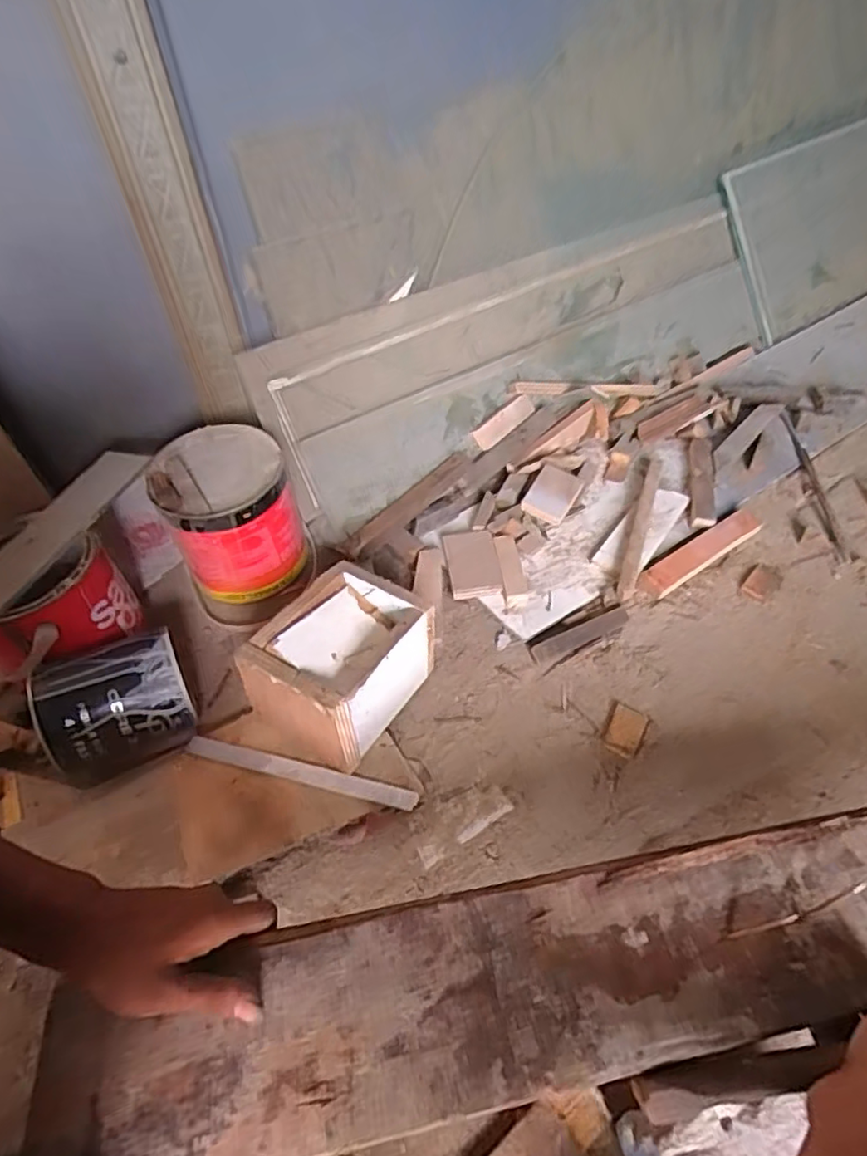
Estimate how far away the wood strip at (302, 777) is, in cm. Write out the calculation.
Edges: (187, 743), (418, 804)
True size: about 23.2 cm
Size in pixels = sqrt((418 - 187)^2 + (804 - 743)^2) = 239 px
Focal length: about 620 px
Distance from the camera = focal length * true size / size in pixels = 620 * 23.2 / 239 = 60.2 cm
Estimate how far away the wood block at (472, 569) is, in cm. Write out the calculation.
Edges: (464, 531), (479, 598)
True size: about 8.5 cm
Size in pixels = sqrt((479 - 464)^2 + (598 - 531)^2) = 69 px
Distance from the camera = focal length * true size / size in pixels = 620 * 8.5 / 69 = 76.4 cm
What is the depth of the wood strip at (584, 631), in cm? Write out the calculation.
Edges: (531, 658), (627, 611)
True size: about 12.0 cm
Size in pixels = sqrt((627 - 531)^2 + (658 - 611)^2) = 107 px
Distance from the camera = focal length * true size / size in pixels = 620 * 12.0 / 107 = 69.5 cm
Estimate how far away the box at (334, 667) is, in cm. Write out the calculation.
Edges: (404, 588), (286, 739)
True size: about 19.5 cm
Size in pixels = sqrt((404 - 286)^2 + (739 - 588)^2) = 192 px
Distance from the camera = focal length * true size / size in pixels = 620 * 19.5 / 192 = 63.0 cm
